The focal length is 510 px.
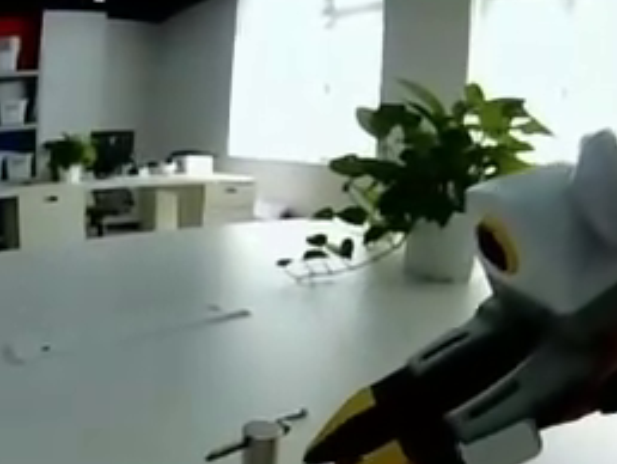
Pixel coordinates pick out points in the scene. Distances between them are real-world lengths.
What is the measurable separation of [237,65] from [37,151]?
88.24 inches

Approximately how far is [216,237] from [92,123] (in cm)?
476.2

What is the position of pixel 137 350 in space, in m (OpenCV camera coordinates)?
(-0.173, 0.116, 0.483)

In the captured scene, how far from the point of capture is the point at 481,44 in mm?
2696

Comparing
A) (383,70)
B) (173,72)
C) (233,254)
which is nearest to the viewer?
(233,254)

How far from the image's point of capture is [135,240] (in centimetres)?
107.5

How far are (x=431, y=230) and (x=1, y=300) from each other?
688 mm

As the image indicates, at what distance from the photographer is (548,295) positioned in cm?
18.3

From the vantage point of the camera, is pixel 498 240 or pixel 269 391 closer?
pixel 498 240

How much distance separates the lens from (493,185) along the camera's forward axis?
0.208 meters

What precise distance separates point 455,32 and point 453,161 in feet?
7.470

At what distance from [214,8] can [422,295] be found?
4.827 m

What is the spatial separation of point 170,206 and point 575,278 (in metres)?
3.743

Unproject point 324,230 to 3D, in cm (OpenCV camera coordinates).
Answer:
(4.1, -0.4, 133.0)

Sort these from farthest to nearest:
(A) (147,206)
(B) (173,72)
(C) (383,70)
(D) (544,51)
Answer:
1. (B) (173,72)
2. (A) (147,206)
3. (C) (383,70)
4. (D) (544,51)

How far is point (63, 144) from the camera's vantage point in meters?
3.161

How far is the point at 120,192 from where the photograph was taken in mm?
4326

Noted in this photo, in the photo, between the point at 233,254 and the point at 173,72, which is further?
the point at 173,72

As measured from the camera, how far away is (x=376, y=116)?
0.913 meters

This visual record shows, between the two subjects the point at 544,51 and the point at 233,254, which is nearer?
the point at 233,254

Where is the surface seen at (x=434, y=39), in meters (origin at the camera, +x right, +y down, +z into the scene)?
(0.758, -1.192, 2.862)

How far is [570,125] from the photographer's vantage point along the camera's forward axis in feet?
7.633

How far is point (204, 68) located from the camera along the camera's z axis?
195.61 inches
